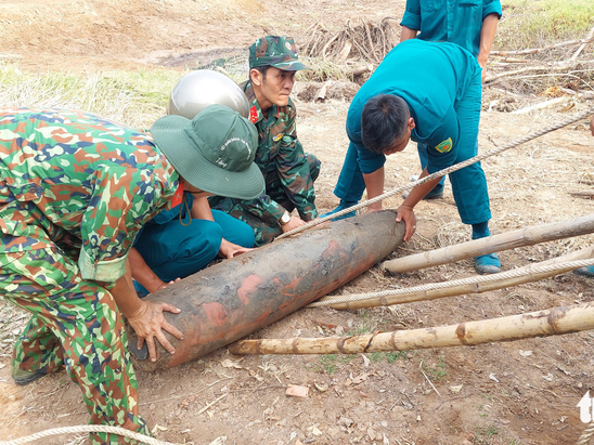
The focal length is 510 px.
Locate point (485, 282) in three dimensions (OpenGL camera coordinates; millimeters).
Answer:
(839, -266, -2227)

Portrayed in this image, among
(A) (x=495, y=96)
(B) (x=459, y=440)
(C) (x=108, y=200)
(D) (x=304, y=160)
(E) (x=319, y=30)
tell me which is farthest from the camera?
(E) (x=319, y=30)

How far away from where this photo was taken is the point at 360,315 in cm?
296

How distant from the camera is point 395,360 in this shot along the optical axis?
8.51ft

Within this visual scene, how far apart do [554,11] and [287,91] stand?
10482 millimetres

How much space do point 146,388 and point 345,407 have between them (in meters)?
0.97

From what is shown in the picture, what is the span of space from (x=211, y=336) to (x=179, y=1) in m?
16.6

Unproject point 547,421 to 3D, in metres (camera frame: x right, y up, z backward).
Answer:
(1.13, -0.90, -2.24)

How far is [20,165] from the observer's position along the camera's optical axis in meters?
1.78

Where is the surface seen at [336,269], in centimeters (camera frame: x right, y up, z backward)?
(23, -27, -295)

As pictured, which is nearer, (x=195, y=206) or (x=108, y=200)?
(x=108, y=200)

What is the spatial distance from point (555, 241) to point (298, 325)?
7.36 ft

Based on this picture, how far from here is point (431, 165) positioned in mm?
3186

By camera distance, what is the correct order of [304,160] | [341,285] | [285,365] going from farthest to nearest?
[304,160] > [341,285] > [285,365]

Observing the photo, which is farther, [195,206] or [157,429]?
[195,206]

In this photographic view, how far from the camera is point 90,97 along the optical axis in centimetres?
573

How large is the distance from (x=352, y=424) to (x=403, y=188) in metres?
1.24

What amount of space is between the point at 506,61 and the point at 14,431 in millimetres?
9525

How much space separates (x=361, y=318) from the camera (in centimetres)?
293

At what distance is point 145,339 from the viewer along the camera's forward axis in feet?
7.32

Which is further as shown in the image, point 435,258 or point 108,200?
point 435,258

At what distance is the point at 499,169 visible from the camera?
5.23m

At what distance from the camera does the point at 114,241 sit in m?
1.81
